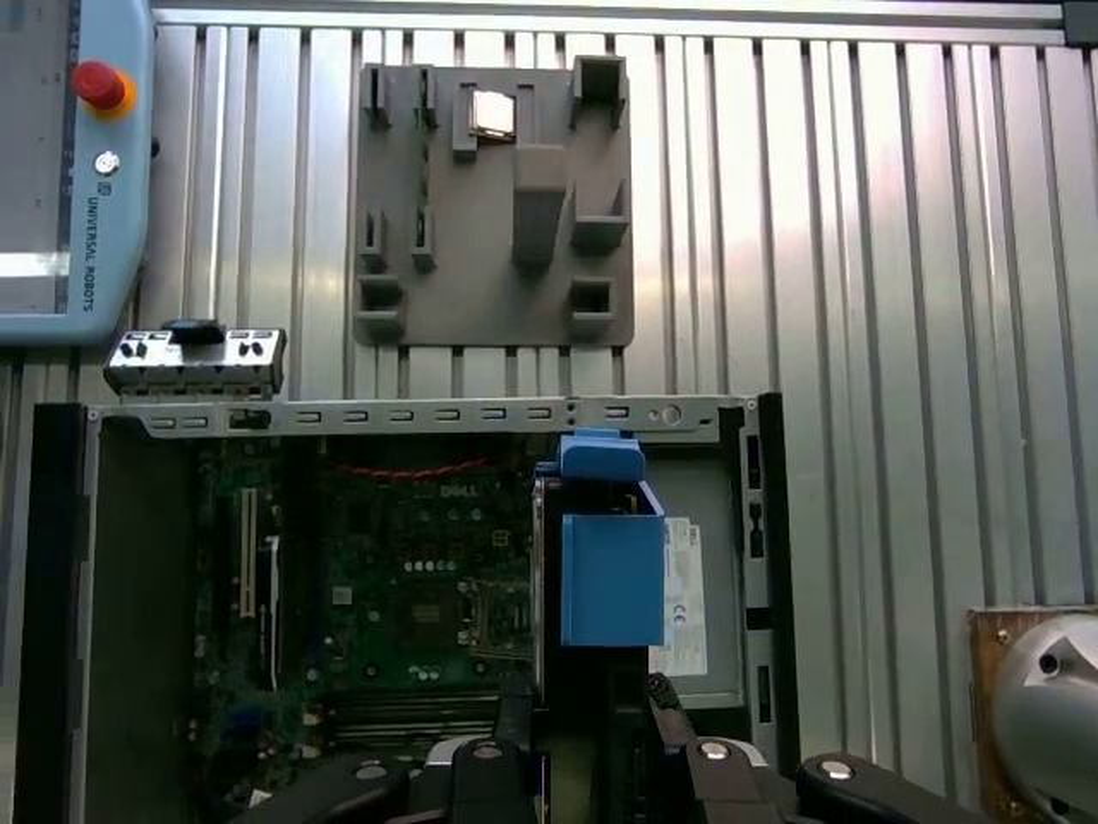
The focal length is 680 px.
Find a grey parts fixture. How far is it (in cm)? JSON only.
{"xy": [498, 196], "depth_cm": 50.8}
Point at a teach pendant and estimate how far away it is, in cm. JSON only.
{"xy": [71, 155], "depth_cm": 46.7}
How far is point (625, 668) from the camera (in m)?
0.134
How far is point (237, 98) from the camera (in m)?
0.513
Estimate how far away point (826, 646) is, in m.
0.496
